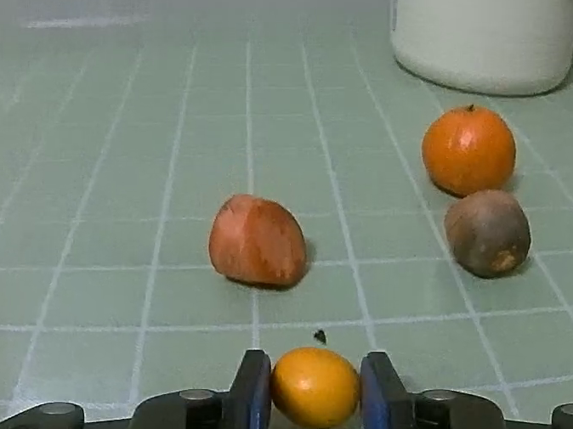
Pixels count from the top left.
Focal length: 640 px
Moving the brown fruit seen at (488, 232) away from the photo's centre by pulling: which side is the puller on, right or left?
right
To push the red fruit seen at (256, 240) away from the brown fruit seen at (488, 232), which side of the red fruit seen at (256, 240) does my hand go on, left or right, from the camera's view?
right
Moving the small orange fruit seen at (315, 386) and the brown fruit seen at (488, 232) only sideways so that one eclipses the other as seen from the camera, which does the eclipsing, the brown fruit seen at (488, 232) or the small orange fruit seen at (315, 386)?
the small orange fruit
If the rule is 'grab the brown fruit seen at (488, 232) unless it is farther from the camera than the small orange fruit seen at (315, 386)', should the brown fruit seen at (488, 232) be grabbed?
no
